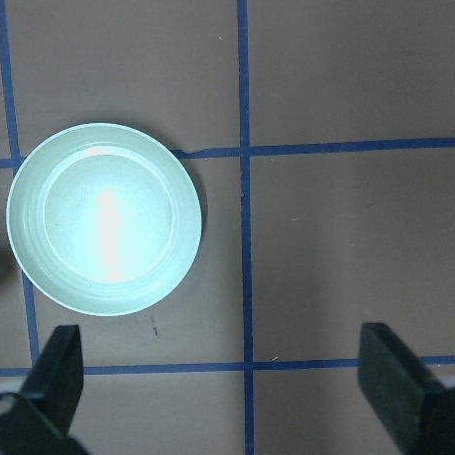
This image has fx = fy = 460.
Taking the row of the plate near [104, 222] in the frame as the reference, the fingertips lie below it.
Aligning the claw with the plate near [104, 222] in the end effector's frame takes 10.5 cm to the left and 3.0 cm down.
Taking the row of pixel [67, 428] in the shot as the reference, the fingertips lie above it.
